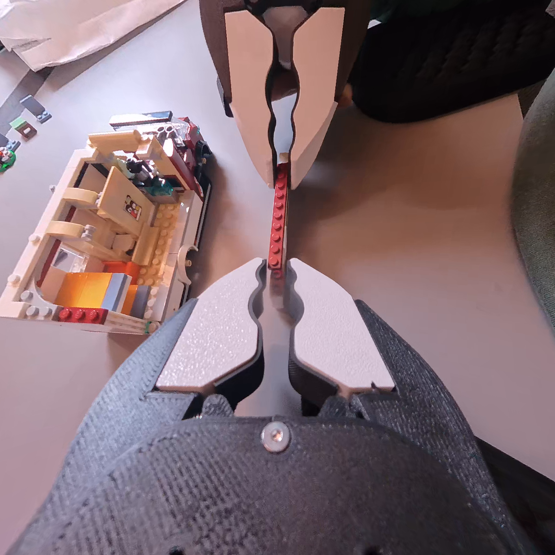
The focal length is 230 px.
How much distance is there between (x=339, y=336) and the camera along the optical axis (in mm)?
79

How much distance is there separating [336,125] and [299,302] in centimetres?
20.6

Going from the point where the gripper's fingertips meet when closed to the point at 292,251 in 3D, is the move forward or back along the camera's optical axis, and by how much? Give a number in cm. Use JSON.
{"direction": "forward", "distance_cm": 3.9}

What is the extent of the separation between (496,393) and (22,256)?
27.6 cm

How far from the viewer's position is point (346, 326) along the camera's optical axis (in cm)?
8.3

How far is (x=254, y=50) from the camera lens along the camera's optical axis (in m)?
0.133

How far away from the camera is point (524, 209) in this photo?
0.159 metres

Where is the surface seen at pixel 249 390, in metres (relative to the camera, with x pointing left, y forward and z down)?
(0.009, 0.075, 0.036)

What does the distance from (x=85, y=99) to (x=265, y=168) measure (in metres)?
0.320

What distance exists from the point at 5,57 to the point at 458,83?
2.127 feet

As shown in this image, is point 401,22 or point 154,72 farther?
point 154,72

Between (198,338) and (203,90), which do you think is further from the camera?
(203,90)

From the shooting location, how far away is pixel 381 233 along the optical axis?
0.581ft

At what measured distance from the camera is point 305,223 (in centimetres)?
19.0

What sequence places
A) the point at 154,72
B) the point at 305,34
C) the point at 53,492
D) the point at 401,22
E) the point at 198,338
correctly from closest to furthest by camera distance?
the point at 53,492
the point at 198,338
the point at 305,34
the point at 401,22
the point at 154,72

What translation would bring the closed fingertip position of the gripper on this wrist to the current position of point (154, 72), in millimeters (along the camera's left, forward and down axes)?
(158, 155, -255)

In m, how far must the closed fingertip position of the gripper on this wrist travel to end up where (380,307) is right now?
0.078

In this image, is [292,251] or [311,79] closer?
[311,79]

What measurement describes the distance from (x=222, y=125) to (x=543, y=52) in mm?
284

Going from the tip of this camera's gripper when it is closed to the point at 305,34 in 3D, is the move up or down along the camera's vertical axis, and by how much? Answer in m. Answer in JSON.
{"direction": "up", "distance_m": 0.125}

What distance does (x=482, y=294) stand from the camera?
0.498 feet

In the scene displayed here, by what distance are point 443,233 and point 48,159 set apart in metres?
0.409

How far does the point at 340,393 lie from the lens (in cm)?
6.3

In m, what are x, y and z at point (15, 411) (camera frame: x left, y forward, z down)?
(0.189, 0.168, 0.097)

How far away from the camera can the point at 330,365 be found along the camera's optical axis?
0.069 metres

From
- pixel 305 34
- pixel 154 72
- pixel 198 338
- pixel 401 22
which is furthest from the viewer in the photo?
pixel 154 72

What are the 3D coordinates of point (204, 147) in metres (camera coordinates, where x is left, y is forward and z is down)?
(0.068, 0.217, -0.122)
